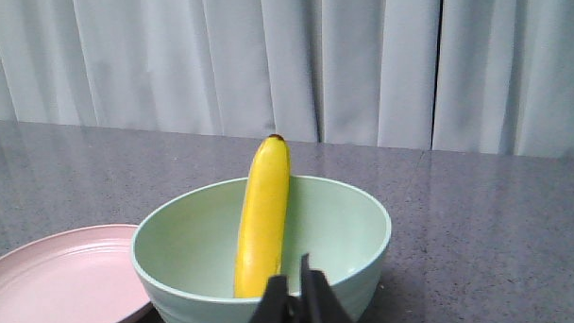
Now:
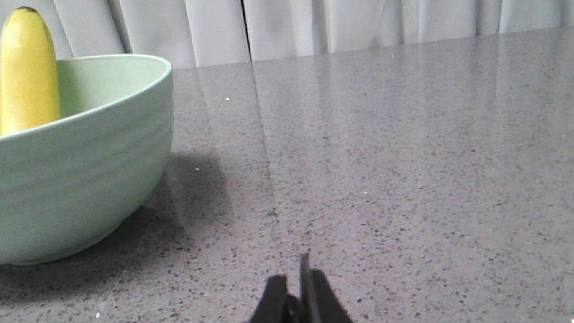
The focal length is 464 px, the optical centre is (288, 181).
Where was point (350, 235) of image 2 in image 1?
out of view
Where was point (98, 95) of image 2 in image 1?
[313, 208]
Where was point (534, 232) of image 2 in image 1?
out of view
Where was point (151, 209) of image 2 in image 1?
out of view
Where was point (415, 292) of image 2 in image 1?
out of view
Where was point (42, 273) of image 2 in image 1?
out of view
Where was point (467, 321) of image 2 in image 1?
out of view
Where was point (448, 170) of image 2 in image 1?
out of view
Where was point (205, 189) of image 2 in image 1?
[391, 315]
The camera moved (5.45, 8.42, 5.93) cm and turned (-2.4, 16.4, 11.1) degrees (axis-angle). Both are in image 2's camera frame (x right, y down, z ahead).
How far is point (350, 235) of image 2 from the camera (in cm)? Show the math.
In image 1: out of view, so can't triangulate
Depth by eye ~ 28.1 cm
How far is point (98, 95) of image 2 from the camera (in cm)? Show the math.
In image 1: (313, 208)
Lens distortion: small
Without the rotation = (313, 208) rotated by (2.4, -16.4, -11.1) degrees = (182, 197)
Disparity in y = 197 - 95 = 102 px
Pixels from centre = 197 - 181 = 16 px
Depth = (focal length * move down - pixels from centre * move ahead) / disparity = (464 * 8.42 - 16 * 5.93) / 102 = (3906.88 - 94.88) / 102 = 3812 / 102 = 37.4 cm
